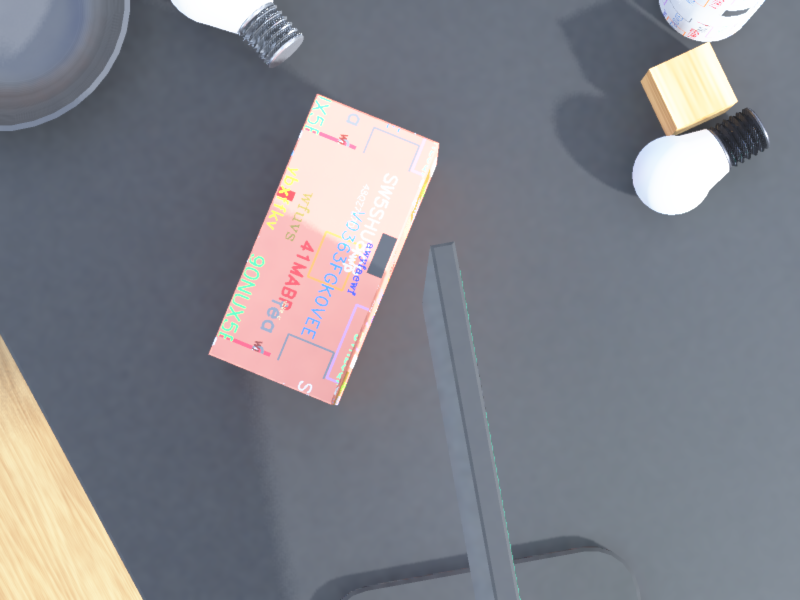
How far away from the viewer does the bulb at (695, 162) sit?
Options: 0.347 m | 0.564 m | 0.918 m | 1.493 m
0.918 m
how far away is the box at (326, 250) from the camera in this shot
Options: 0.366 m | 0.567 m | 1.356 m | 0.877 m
0.877 m
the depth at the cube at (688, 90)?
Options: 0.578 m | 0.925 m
0.925 m
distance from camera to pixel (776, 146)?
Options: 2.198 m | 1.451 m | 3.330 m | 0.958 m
0.958 m
